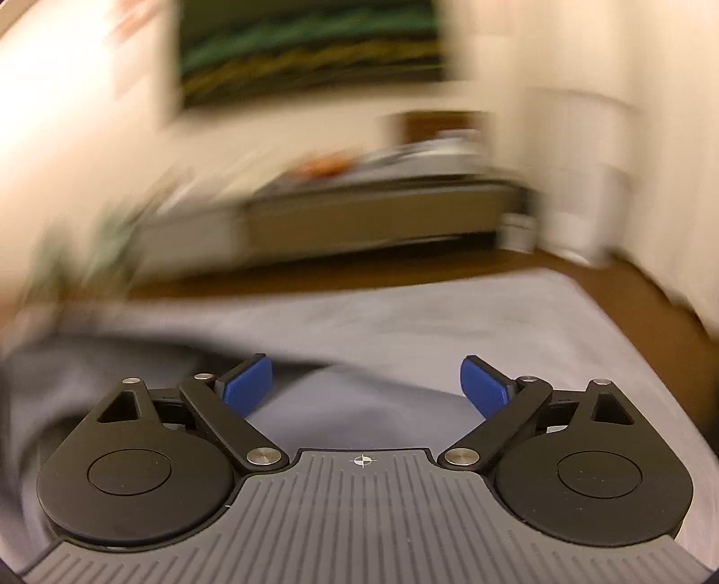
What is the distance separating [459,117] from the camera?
4.916 feet

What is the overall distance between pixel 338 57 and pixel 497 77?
2.736 feet

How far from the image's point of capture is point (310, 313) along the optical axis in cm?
45.2

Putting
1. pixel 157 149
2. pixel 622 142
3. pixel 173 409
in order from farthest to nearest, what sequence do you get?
pixel 157 149, pixel 622 142, pixel 173 409

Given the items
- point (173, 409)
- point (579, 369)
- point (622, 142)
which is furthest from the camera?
point (622, 142)

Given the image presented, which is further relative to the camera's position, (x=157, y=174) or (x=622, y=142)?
(x=157, y=174)

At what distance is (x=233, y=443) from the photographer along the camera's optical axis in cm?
6.1

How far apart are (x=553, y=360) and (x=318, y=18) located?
1.594 meters

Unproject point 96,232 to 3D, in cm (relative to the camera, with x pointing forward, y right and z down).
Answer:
(150.5, -161.6, -36.8)

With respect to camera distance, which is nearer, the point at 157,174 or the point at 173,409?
the point at 173,409

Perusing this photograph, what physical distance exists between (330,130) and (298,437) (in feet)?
5.090

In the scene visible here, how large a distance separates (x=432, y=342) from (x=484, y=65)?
166.6 centimetres

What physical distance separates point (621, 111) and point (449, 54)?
0.867 meters

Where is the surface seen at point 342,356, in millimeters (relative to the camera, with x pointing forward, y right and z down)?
(373, -26, 69)

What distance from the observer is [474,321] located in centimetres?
43.1

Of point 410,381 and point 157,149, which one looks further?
point 157,149

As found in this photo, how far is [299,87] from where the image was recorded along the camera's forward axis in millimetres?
1296

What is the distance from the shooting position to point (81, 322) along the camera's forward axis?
1.384ft

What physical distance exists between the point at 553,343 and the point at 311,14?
158.9 cm

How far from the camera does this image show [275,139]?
1.481 meters

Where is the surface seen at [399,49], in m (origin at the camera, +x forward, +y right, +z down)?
(1.242, 0.156, -1.130)

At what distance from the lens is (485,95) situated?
1448 mm

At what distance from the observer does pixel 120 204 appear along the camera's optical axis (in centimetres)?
148.8
